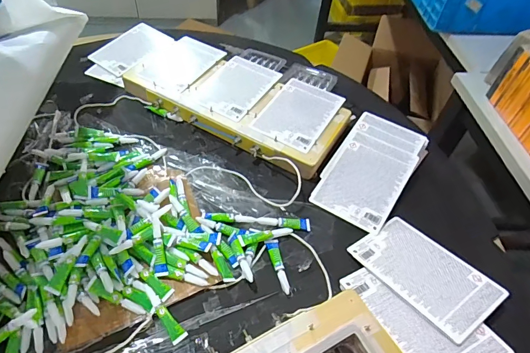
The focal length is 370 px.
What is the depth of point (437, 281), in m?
0.50
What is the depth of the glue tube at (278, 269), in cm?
51.8
